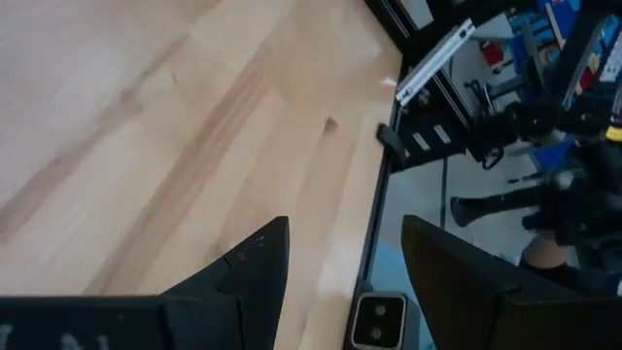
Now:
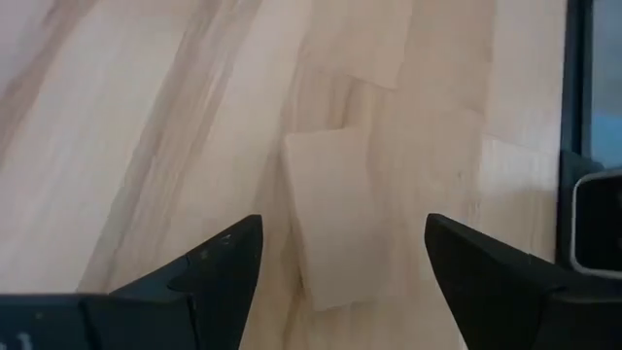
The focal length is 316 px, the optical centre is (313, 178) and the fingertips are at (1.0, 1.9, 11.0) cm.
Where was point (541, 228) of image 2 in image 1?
[340, 325]
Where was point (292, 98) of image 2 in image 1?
[232, 214]
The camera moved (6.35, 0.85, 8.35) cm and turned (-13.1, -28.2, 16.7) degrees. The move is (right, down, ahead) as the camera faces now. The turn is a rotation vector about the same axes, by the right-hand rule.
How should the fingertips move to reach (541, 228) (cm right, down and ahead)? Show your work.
Match in image 1: (340, 325)
Lens distortion: small
With the camera's turn undone = (340, 325) rotated by (13.1, 28.2, -16.7) degrees = (547, 225)
Disparity in x = 547 - 541 = 6 px, too small to triangulate
Depth by eye: about 15.0 cm
Right of the camera: about 11.0 cm
Down from the camera: about 2.4 cm
Offset = (right, down, depth) - fingertips = (11.0, 2.4, 15.0) - (1.0, 1.9, 11.0) = (10.0, 0.5, 4.0) cm
If I closed now, would that point be between the fingertips? no
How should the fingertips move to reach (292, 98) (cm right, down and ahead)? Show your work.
Match in image 1: (232, 214)
Lens distortion: small
With the camera's turn undone = (232, 214) rotated by (13.1, 28.2, -16.7) degrees = (392, 140)
Disparity in x = 392 - 292 = 100 px
Pixels from centre = 392 - 313 = 79 px
Depth = (focal length * move right - pixels from centre * move ahead) / disparity = (316 * 6.35 - 79 * 8.35) / 100 = (2006.6 - 659.65) / 100 = 1346.95 / 100 = 13.5 cm
Right of the camera = (x - centre x) * depth / focal length = (292 - 313) * 13.5 / 316 = -0.9 cm
Down from the camera = (y - centre y) * depth / focal length = (98 - 178) * 13.5 / 316 = -3.4 cm
Offset = (right, down, depth) - fingertips = (-0.9, -3.4, 13.5) - (1.0, 1.9, 11.0) = (-1.9, -5.3, 2.5) cm
If I closed now, would that point be between the fingertips? no
